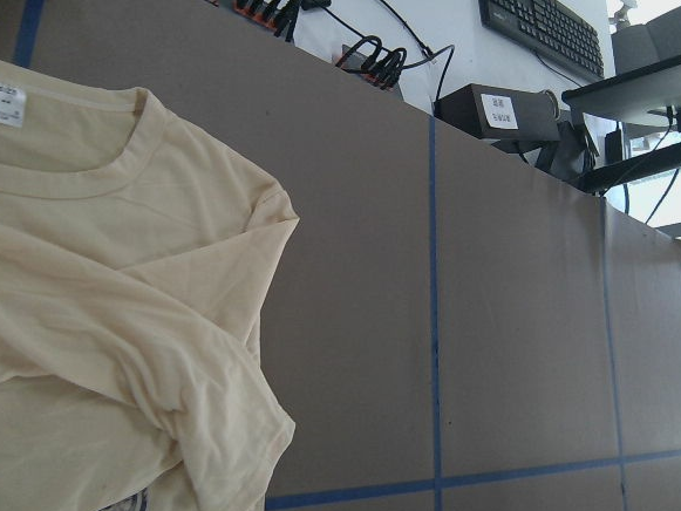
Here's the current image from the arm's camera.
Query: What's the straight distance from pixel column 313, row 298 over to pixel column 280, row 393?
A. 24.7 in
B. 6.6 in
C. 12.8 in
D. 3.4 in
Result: D. 3.4 in
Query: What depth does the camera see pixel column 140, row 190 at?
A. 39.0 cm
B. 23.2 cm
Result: A. 39.0 cm
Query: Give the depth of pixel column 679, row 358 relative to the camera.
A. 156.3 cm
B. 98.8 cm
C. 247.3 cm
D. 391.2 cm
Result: B. 98.8 cm
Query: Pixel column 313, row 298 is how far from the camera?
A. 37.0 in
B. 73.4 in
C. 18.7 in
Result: C. 18.7 in
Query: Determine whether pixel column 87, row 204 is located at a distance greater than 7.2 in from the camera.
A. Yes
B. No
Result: A. Yes
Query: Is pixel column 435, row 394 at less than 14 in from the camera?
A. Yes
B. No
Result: B. No
